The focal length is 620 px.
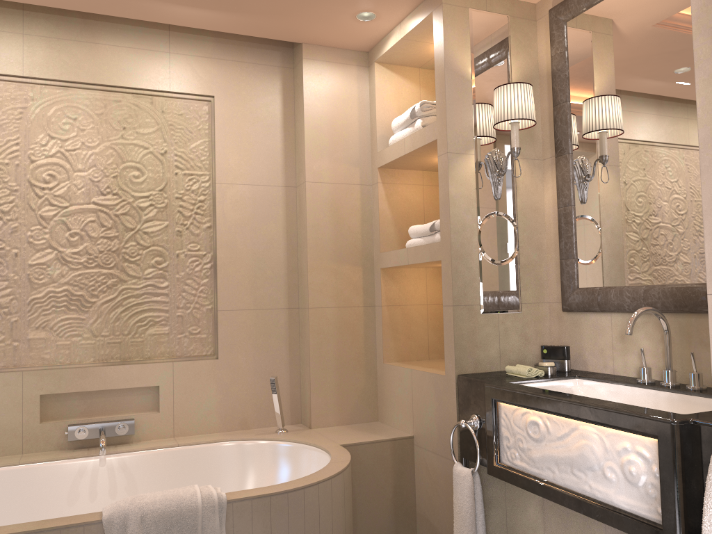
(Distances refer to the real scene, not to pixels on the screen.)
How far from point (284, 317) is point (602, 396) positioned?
1594 millimetres

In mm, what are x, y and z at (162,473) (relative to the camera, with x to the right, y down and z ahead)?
(-860, 918, 2737)

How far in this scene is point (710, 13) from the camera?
1.22 metres

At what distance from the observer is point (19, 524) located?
5.97 feet

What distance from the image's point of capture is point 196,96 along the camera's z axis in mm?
3103

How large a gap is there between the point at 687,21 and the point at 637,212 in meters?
0.66

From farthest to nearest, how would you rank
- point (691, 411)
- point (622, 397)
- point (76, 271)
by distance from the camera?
point (76, 271), point (622, 397), point (691, 411)

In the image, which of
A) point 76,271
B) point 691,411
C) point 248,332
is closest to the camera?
point 691,411

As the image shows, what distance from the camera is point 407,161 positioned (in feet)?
10.1

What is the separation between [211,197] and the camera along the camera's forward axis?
3114 mm

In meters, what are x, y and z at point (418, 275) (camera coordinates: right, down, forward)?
(0.33, 0.05, 3.27)

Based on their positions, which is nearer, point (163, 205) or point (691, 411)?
point (691, 411)

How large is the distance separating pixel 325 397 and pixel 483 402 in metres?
1.00

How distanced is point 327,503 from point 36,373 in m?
1.47

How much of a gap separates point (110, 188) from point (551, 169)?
204cm

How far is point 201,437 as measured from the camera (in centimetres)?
295

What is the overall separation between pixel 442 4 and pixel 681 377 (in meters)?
1.74

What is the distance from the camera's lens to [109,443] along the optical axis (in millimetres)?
2837

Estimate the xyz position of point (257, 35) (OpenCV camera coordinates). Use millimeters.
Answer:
(-488, -1151, 3061)

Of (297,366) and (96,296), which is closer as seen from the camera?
(96,296)

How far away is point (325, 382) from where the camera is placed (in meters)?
3.11

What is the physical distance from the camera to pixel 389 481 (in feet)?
9.18

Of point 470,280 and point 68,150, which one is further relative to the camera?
point 68,150
